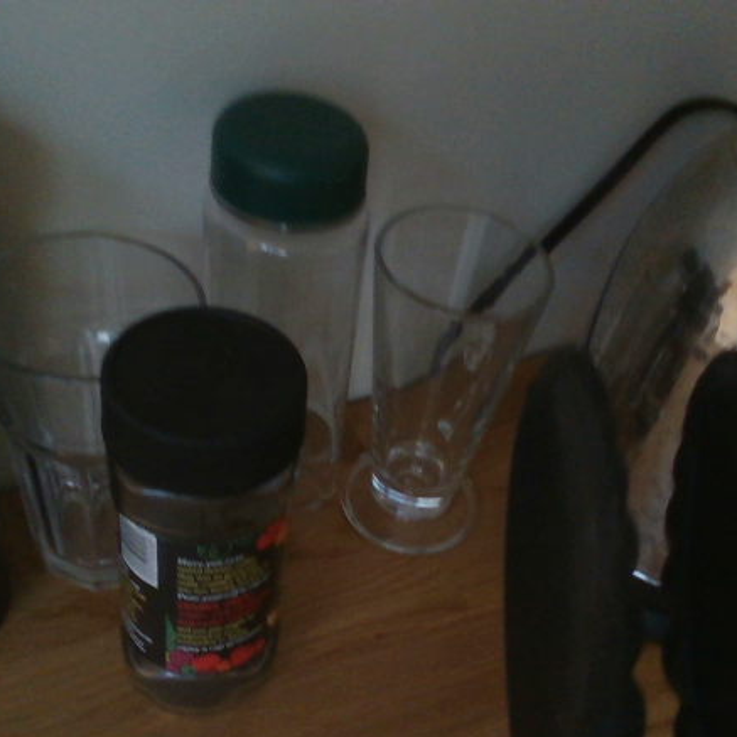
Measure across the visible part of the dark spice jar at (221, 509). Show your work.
Actual span: about 5.5 cm
Edges: (118, 509), (285, 509)
Span in the image = 285 - 118 = 167 px
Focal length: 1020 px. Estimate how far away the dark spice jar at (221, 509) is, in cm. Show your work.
Distance = focal length * actual span / span in the image = 1020 * 5.5 / 167 = 33.6 cm
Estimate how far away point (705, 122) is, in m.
0.543
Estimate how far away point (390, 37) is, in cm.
41.8
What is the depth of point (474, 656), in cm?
47.8
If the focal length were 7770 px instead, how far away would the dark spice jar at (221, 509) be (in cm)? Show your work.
Distance = focal length * actual span / span in the image = 7770 * 5.5 / 167 = 255.9 cm
